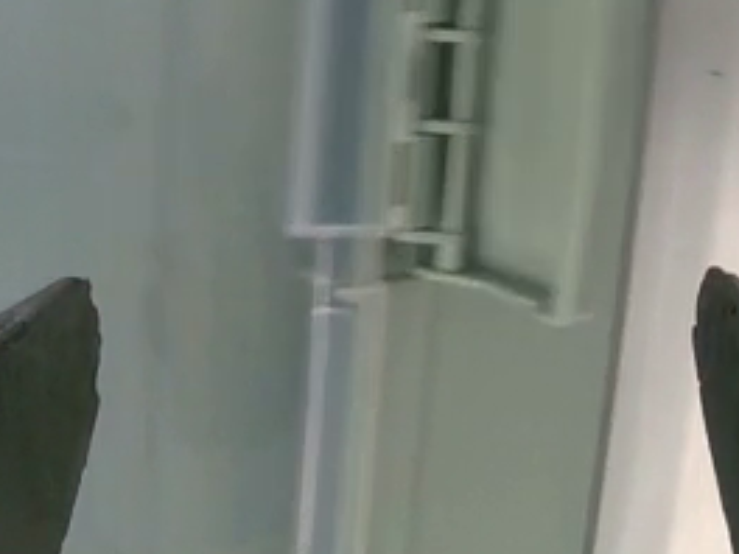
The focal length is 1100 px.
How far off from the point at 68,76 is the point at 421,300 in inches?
3.72

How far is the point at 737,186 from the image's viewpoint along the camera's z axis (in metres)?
0.29

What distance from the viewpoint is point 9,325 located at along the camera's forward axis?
12.4cm

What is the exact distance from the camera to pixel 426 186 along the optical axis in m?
0.24

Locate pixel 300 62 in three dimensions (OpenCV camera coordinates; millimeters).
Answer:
(-15, -46, 234)

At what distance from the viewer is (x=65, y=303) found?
5.38 inches

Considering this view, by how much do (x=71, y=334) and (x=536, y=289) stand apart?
0.12 metres

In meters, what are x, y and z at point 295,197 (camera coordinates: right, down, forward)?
(-0.016, -0.018, 0.239)

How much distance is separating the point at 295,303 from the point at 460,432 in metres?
0.06

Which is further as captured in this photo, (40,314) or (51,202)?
(51,202)

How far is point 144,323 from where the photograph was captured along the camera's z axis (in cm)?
24.2

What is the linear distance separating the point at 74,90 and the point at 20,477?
0.11 metres

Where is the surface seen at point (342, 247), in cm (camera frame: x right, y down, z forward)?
(-0.6, -0.7, 24.2)

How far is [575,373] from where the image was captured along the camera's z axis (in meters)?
0.32

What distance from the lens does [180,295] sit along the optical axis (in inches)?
9.57

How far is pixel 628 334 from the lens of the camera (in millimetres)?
330

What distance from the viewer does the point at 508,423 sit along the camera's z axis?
29.7cm

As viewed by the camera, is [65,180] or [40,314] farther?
[65,180]

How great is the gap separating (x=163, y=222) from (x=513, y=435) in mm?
118

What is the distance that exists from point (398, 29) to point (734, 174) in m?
0.12
